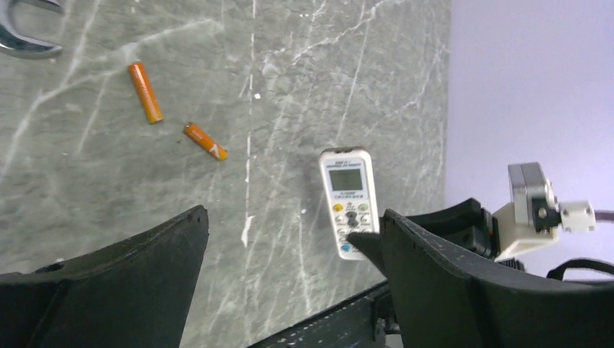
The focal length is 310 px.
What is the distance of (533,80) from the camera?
26.55 inches

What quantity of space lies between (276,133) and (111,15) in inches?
6.81

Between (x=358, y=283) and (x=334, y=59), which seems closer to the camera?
(x=334, y=59)

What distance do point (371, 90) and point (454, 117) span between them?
401 millimetres

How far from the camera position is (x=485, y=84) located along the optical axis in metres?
0.736

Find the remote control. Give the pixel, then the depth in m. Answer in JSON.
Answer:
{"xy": [347, 203], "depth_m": 0.306}

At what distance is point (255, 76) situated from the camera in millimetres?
313

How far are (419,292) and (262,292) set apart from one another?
0.260 meters

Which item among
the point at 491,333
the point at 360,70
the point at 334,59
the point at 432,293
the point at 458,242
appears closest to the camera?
the point at 491,333

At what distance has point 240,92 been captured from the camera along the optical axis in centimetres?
30.1

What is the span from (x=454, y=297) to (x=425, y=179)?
625 millimetres

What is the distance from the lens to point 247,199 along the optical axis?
31.1cm

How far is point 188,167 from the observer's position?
10.35 inches

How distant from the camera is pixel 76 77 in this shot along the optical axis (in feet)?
0.664

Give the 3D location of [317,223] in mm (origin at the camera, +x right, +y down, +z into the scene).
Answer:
(14, 60, 395)

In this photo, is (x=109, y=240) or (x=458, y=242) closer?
(x=109, y=240)

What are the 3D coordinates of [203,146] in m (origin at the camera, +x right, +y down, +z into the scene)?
(-0.088, -0.025, 0.267)

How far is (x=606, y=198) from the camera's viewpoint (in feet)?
1.948
